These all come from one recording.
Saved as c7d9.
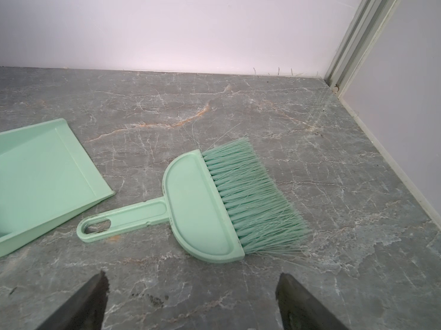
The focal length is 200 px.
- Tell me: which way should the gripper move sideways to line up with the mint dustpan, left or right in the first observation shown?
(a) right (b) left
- b
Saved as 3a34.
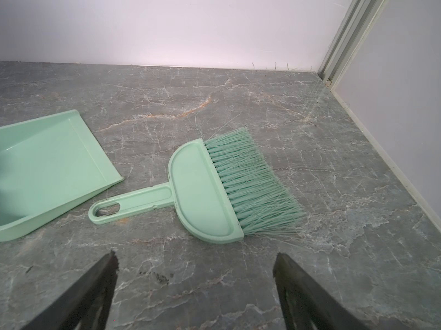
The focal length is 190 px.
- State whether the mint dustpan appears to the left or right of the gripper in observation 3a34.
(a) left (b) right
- a
